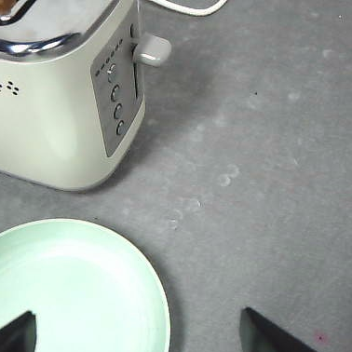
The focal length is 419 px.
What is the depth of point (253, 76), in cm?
49.9
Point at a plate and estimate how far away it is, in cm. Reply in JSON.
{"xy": [47, 317], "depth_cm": 36.6}
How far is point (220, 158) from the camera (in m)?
0.443
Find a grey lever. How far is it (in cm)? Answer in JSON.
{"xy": [154, 48], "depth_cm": 34.7}
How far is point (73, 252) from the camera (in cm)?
39.5
